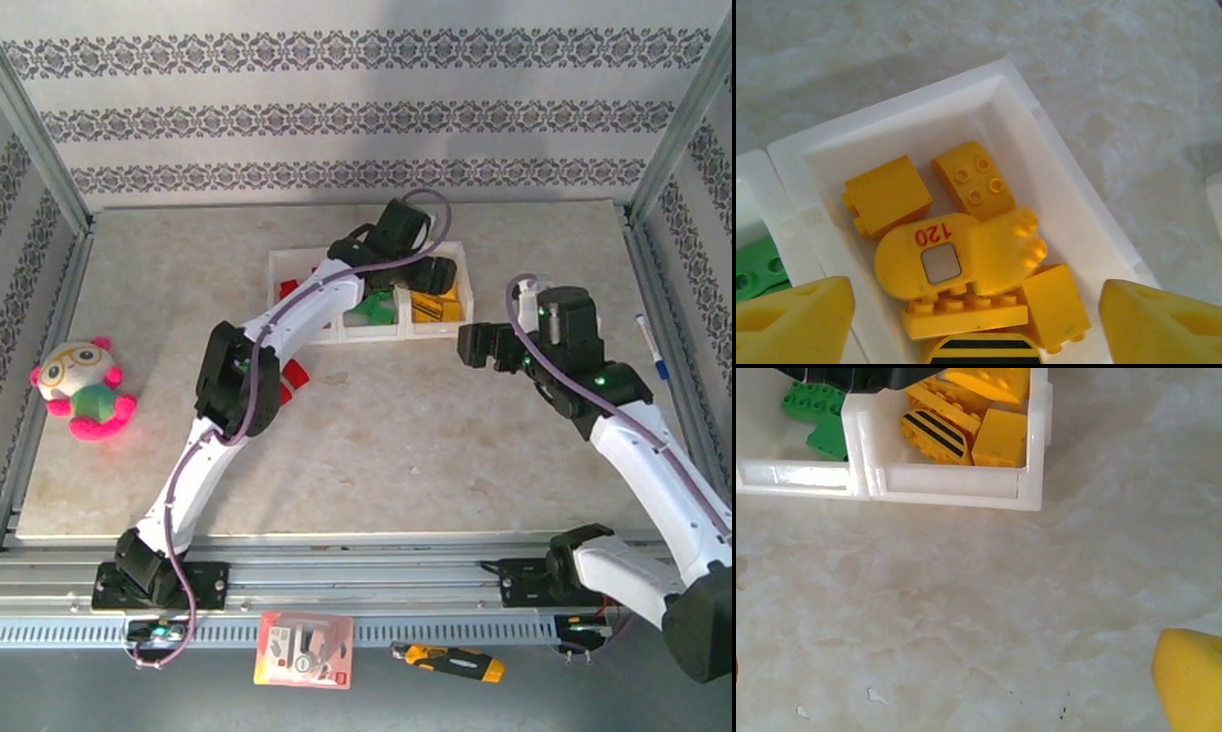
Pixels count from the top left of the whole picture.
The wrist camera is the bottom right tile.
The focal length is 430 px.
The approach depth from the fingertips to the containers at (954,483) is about 7.6 in.
